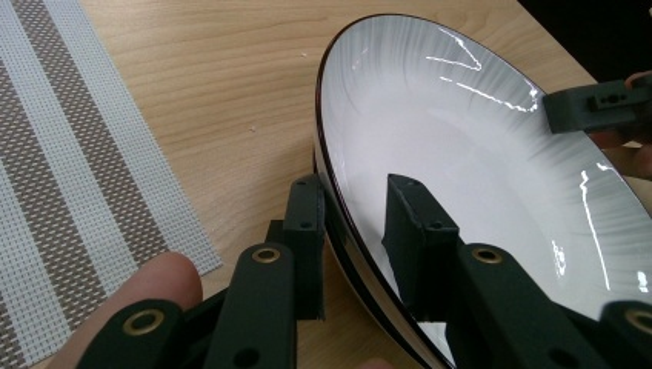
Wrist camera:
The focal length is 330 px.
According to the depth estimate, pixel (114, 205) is 12 cm from the camera.
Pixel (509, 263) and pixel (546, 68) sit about 39 cm from each other.
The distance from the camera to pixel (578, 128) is 18 cm.
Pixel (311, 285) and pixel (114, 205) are 9 cm apart.
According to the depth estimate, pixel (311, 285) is 8 cm from the camera.
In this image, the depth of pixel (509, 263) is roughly 7 cm.
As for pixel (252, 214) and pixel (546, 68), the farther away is pixel (546, 68).
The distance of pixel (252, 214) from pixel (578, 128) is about 18 cm.
